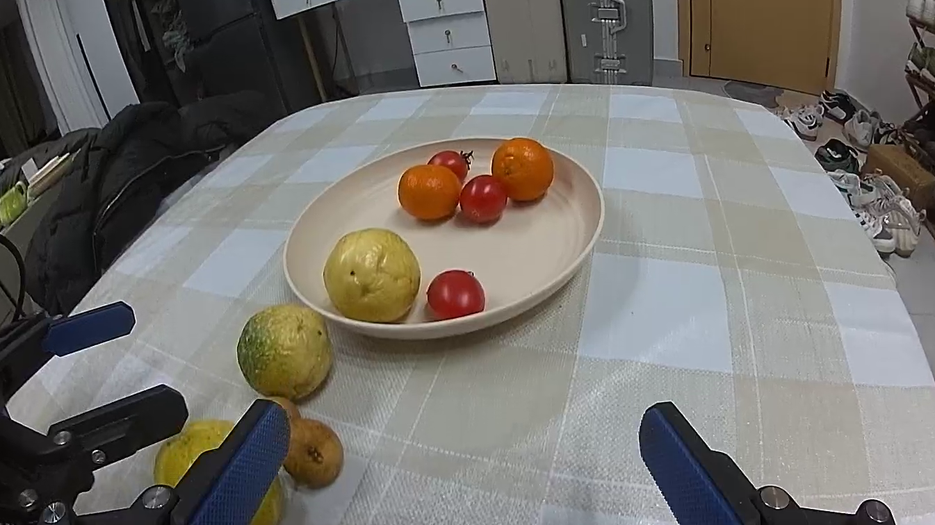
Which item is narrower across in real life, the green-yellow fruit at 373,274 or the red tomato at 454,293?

red tomato

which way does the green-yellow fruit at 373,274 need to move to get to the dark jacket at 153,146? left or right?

left

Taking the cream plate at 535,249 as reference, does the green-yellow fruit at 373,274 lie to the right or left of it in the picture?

left

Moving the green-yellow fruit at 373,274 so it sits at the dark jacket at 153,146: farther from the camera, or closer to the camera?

farther

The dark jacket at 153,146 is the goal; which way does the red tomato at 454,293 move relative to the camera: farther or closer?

farther

